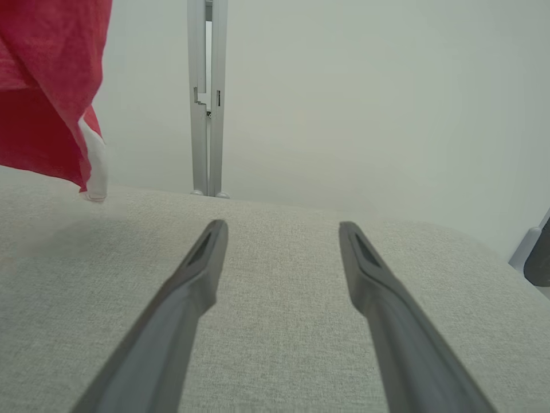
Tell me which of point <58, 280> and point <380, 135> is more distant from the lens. point <380, 135>
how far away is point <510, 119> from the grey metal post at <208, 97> 74.3 cm
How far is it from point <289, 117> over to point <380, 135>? 23.3 cm
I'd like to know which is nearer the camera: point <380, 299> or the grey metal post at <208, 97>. point <380, 299>
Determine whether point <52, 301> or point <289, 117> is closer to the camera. point <52, 301>
